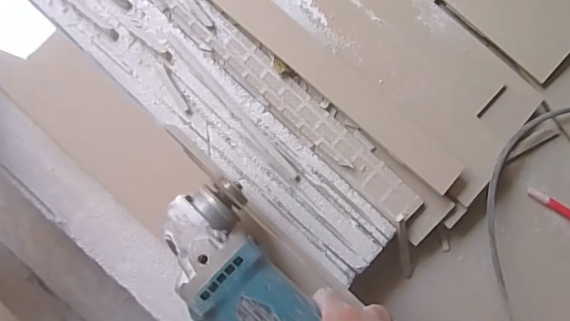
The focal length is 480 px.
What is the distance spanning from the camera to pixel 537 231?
1.636ft

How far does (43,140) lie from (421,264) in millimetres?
387

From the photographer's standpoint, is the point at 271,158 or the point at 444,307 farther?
the point at 444,307

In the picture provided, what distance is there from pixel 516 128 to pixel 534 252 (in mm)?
143

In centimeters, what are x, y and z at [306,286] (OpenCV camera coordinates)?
(2.1, 11.2, 43.3)

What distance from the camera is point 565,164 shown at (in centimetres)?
49.7

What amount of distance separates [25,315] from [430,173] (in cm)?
38.6

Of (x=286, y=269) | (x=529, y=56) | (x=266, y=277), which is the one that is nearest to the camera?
(x=266, y=277)

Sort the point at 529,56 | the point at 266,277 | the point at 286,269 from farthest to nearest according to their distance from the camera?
the point at 529,56 → the point at 286,269 → the point at 266,277

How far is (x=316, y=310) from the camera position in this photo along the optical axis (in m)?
0.37

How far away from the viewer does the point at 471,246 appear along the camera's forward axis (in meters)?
0.50

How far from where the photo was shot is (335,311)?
1.164 feet

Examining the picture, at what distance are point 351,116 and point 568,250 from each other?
0.28 metres

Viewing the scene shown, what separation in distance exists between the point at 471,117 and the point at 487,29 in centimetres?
10.7

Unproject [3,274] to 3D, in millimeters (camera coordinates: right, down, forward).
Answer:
(-255, 103, 484)

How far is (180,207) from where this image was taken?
36.8 centimetres

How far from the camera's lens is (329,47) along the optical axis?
1.555 feet

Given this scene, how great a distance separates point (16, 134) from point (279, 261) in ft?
0.84

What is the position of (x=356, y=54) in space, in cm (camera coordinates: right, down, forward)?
(7.4, -10.8, 47.4)

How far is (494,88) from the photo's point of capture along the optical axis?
475 millimetres

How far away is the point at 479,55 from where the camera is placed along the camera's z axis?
0.48m

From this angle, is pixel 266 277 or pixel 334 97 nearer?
pixel 266 277

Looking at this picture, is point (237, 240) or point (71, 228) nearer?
point (237, 240)
